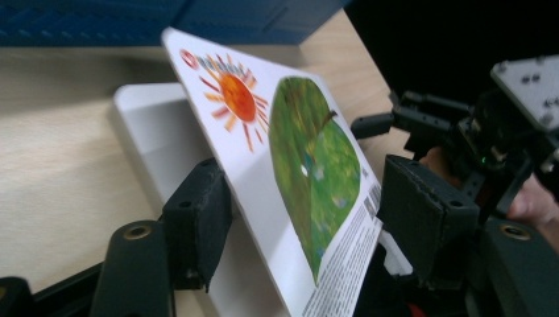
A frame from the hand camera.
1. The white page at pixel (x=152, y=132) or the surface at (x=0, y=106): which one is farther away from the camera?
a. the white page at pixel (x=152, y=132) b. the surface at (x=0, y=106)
a
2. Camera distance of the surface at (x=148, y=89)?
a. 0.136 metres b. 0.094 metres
a
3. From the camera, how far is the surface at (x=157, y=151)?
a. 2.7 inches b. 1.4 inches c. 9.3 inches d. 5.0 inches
d
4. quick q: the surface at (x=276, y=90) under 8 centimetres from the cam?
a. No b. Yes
a
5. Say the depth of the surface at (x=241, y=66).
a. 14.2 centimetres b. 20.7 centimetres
a
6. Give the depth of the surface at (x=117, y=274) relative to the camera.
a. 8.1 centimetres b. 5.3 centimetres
b
